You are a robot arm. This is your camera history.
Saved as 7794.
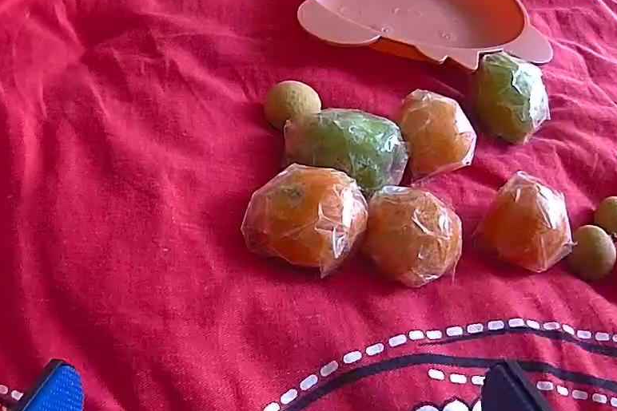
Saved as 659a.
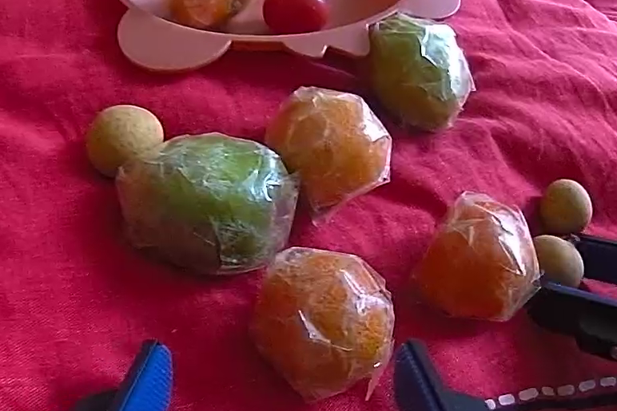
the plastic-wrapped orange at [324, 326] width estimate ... 0.037 m
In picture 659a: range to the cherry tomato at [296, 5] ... 0.197 m
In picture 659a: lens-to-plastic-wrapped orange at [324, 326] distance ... 0.119 m
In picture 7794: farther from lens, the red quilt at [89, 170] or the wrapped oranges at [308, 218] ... the red quilt
